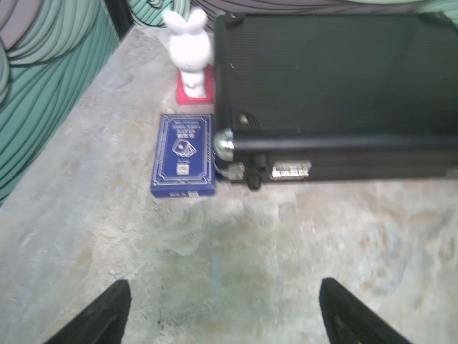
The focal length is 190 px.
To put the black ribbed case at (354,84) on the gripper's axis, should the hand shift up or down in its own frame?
up
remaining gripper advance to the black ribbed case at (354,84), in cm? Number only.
13.2
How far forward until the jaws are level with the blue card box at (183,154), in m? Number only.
0.125
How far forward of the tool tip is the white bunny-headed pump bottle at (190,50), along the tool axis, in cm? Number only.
16.2
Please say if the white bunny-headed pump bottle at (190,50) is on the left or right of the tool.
left
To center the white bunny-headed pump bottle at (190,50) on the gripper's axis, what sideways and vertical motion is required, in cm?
left 3.3 / up 10.5
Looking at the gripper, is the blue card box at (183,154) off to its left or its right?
left
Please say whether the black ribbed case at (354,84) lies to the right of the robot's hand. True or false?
true
